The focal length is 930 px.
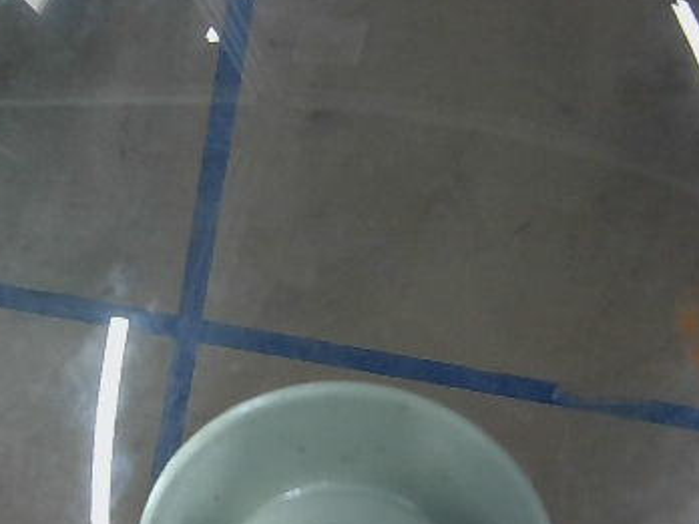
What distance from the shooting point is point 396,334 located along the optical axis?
36.8 cm

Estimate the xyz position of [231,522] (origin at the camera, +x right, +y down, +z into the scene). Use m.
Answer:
(-0.019, 0.043, 0.151)

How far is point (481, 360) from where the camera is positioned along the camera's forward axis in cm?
36.8

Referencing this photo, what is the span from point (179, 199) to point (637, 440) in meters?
0.20

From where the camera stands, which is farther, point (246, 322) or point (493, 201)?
point (246, 322)

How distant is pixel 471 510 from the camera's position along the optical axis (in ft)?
0.51

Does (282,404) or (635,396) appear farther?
(635,396)

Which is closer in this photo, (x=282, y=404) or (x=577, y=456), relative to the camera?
(x=282, y=404)

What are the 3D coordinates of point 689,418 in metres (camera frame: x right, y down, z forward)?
(0.127, 0.059, 0.361)

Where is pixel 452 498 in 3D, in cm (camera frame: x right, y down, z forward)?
(1.7, 3.9, 15.6)

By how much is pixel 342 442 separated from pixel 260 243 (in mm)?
211

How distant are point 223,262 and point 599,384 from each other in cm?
14.9

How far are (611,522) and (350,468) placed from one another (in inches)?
10.02

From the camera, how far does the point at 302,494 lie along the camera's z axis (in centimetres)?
14.9

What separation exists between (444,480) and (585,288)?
0.659ft

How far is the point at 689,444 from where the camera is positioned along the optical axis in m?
0.37

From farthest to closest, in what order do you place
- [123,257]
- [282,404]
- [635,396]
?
1. [635,396]
2. [123,257]
3. [282,404]

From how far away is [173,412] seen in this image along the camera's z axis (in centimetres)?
34.5

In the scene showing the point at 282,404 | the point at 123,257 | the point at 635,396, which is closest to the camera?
the point at 282,404

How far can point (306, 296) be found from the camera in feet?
1.20

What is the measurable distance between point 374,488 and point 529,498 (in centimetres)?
2.7

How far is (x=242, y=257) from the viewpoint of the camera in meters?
0.36

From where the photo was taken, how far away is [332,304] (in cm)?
36.6
